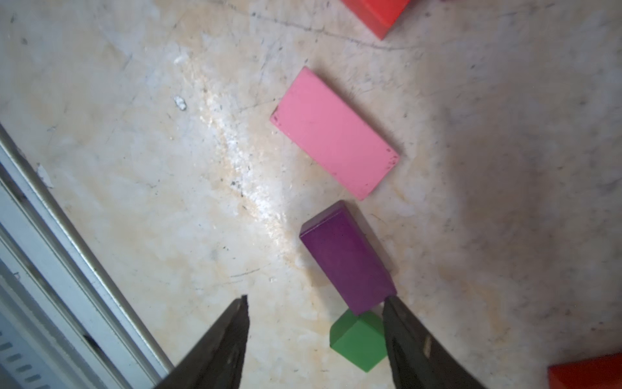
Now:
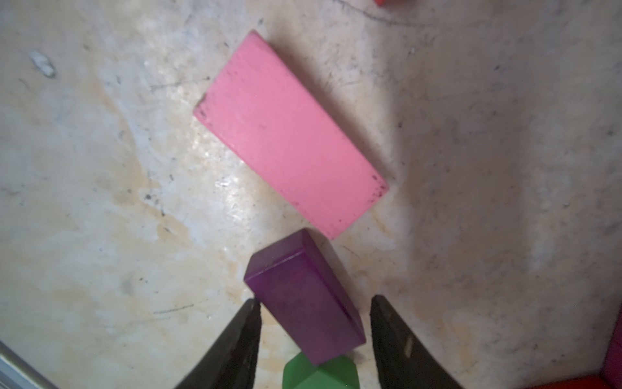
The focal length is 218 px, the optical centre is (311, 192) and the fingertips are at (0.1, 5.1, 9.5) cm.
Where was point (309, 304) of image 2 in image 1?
[347, 257]
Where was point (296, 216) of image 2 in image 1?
[334, 191]
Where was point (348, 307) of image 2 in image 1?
[380, 264]
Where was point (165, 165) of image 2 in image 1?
[245, 159]
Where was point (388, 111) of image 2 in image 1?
[395, 106]
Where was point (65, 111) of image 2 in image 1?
[189, 130]
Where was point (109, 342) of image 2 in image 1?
[198, 303]
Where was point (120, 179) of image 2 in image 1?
[217, 171]
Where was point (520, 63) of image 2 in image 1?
[491, 61]
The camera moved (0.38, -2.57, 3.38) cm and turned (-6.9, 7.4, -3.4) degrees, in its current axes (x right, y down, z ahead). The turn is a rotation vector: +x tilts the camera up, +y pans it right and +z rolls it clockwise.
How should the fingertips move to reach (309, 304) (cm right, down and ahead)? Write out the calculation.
Match in image 1: (347, 257)
Lens distortion: small
With the camera's turn undone = (347, 257) rotated by (6.9, -7.4, 3.4) degrees = (315, 230)
Parallax in y = 230 - 304 = -74 px
Pixels from centre = 230 - 192 = 38 px
Depth = (focal length * move down - pixels from centre * move ahead) / parallax = (218 * (-2.57) - 38 * 3.38) / (-74) = (-560.26 - 128.44) / (-74) = -688.7 / (-74) = 9.3 cm
Right of the camera ~ -0.1 cm
Down from the camera ~ 4.5 cm
Offset = (right, down, depth) - fingertips = (-0.1, 4.5, 9.3) - (0.1, 5.1, 9.5) = (-0.2, -0.6, -0.2) cm
Between the fingers? yes
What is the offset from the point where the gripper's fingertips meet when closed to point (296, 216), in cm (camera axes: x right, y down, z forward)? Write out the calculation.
Match in image 1: (334, 191)
Lens distortion: small
With the camera's turn undone = (334, 191) rotated by (6.9, -7.4, 3.4) degrees = (307, 165)
Parallax in y = 165 - 216 = -51 px
Pixels from centre = 165 - 192 = -27 px
Depth = (focal length * move down - pixels from centre * move ahead) / parallax = (218 * (-2.57) - (-27) * 3.38) / (-51) = (-560.26 - (-91.26)) / (-51) = -469 / (-51) = 9.2 cm
Right of the camera = (x - centre x) * depth / focal length = (296 - 311) * 9.2 / 218 = -0.6 cm
Down from the camera = (y - centre y) * depth / focal length = (216 - 192) * 9.2 / 218 = 1.0 cm
Offset = (right, down, depth) - fingertips = (-0.6, 1.0, 9.2) - (0.1, 5.1, 9.5) = (-0.7, -4.1, -0.3) cm
Between the fingers? no
